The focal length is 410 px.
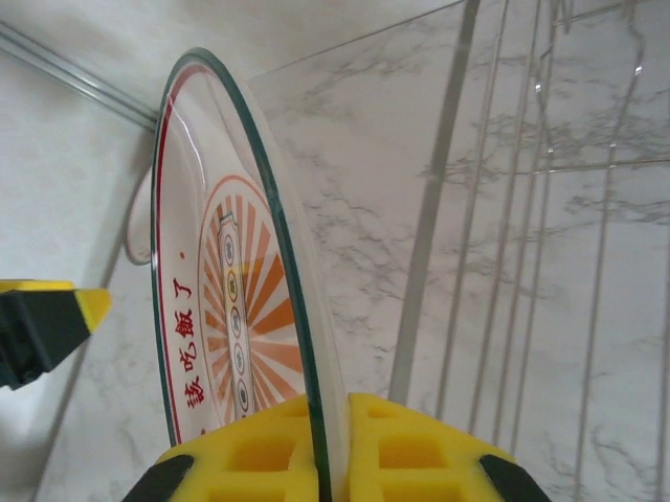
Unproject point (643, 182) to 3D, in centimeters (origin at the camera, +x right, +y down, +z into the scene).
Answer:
(18.0, -4.2, 23.7)

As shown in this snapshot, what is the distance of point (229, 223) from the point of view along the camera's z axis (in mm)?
155

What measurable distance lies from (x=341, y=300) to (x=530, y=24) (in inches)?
10.41

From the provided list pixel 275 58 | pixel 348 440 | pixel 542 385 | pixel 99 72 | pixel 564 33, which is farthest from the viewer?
pixel 99 72

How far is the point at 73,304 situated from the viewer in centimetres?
30.5

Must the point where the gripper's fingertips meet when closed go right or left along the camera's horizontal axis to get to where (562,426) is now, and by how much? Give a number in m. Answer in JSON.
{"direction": "right", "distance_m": 0.127}

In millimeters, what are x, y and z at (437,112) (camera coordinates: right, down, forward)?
(87, -120, 348)

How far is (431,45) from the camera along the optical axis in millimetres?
375

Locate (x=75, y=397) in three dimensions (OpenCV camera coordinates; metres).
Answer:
(-0.400, 0.222, 0.630)

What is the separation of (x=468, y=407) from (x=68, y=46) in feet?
2.337

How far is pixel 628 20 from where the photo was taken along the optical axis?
26.9cm

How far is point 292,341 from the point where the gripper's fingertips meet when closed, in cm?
3.6

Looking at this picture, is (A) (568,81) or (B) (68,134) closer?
(A) (568,81)

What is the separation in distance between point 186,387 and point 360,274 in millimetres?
179

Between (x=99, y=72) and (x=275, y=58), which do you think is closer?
(x=275, y=58)

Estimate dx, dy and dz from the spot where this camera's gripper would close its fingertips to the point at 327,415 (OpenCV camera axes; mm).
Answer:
(-2, -11, -30)

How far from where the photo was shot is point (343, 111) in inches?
16.76

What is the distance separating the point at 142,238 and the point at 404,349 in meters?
0.477

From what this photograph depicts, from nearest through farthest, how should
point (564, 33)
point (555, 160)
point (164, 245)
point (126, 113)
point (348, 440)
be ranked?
point (348, 440), point (164, 245), point (555, 160), point (564, 33), point (126, 113)

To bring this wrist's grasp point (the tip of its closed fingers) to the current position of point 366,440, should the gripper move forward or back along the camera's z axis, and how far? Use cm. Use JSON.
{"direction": "back", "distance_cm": 2.5}

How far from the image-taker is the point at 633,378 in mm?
214

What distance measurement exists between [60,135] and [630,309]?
79.7cm

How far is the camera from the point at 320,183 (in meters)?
0.415

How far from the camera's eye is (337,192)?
39.6cm

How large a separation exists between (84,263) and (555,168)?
0.736 meters

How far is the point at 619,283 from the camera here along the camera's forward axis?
9.08 inches

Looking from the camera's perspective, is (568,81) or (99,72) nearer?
(568,81)
